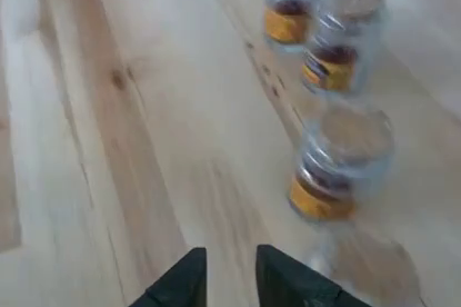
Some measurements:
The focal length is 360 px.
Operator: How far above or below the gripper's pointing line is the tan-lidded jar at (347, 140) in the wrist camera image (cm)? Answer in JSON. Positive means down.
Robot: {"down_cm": -2.7}
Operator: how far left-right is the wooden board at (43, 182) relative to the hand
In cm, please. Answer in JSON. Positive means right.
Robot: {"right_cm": -10.6}
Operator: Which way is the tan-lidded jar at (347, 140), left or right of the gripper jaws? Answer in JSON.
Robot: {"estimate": "right"}
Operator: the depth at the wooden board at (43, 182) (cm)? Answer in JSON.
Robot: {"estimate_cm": 22.2}
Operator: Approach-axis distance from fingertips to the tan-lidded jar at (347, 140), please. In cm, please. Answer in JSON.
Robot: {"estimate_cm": 5.0}
